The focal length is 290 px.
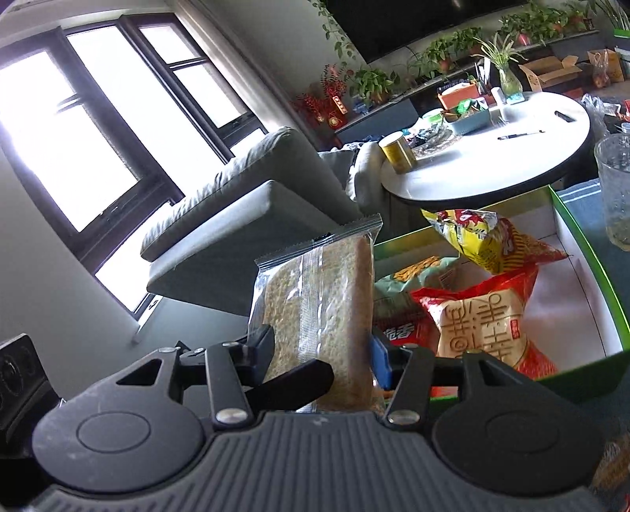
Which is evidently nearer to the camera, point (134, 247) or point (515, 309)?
point (515, 309)

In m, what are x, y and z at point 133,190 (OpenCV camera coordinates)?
(-0.862, -0.326, 1.140)

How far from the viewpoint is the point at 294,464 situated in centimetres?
4.2

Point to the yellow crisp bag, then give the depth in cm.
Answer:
[484, 240], 18.8 cm

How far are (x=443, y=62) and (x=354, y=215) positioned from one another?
182.9cm

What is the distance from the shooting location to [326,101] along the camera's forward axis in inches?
81.42

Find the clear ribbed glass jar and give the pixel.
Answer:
[616, 189]

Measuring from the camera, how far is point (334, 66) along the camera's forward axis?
6.261 feet

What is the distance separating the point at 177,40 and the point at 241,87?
734 millimetres

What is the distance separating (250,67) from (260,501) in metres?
2.50

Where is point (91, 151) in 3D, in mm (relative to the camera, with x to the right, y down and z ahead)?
(-1071, -514, 1001)

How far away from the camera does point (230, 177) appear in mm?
579

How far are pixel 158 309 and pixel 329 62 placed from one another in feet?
7.05

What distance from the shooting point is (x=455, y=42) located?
4.996ft

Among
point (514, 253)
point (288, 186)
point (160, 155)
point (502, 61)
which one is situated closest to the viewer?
point (514, 253)

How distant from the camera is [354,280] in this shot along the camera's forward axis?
0.13 metres

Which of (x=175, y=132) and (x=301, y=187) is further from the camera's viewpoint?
(x=175, y=132)

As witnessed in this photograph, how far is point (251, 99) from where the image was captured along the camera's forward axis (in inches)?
76.92

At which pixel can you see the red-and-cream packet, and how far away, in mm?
[488, 327], 184 mm

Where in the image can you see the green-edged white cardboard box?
(591, 252)

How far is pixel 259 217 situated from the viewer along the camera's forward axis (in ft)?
1.62
